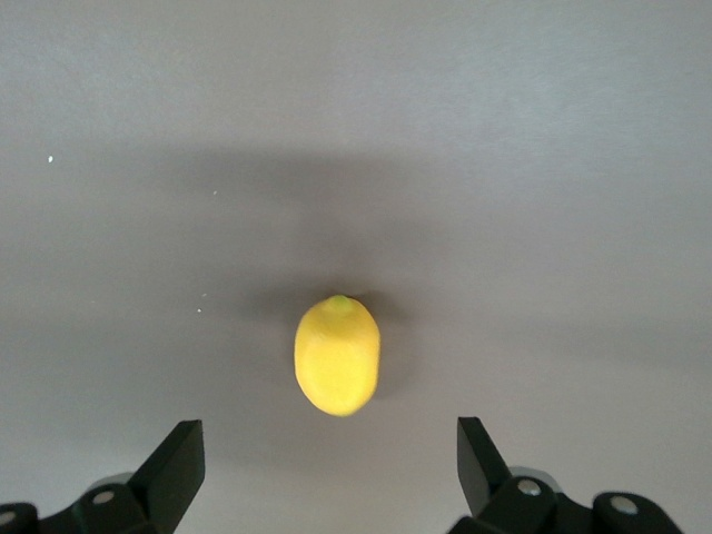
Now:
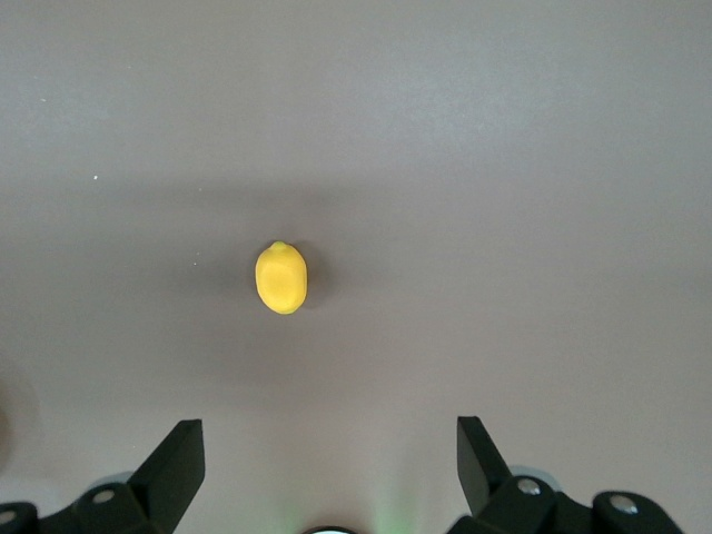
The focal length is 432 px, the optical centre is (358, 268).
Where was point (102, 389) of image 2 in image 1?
[52, 470]
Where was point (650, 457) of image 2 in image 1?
out of view
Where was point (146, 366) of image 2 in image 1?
[115, 448]
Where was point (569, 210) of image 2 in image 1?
out of view
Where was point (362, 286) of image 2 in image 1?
[461, 379]
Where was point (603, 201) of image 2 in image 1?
out of view
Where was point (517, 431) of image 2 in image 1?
out of view
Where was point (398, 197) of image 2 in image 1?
[551, 241]
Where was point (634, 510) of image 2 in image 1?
on the gripper
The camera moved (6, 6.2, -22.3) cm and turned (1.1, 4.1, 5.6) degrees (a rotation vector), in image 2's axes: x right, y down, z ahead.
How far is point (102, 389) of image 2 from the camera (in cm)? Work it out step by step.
In image 1: (52, 470)
Lens distortion: small
Corrected for the turn = (52, 470) rotated by (-1.1, -4.1, -5.6) degrees = (23, 524)
Parallax in y = 524 - 389 = 135 px
Pixels from centre = 524 - 268 = 256 px
Depth = (focal length * move down - pixels from centre * move ahead) / parallax = (432 * 6.2 - 256 * (-22.3)) / 135 = (2678.4 - (-5708.8)) / 135 = 8387.2 / 135 = 62.1 cm
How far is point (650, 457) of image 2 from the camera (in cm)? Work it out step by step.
In image 1: out of view, so can't triangulate
Estimated depth ~ 61.8 cm
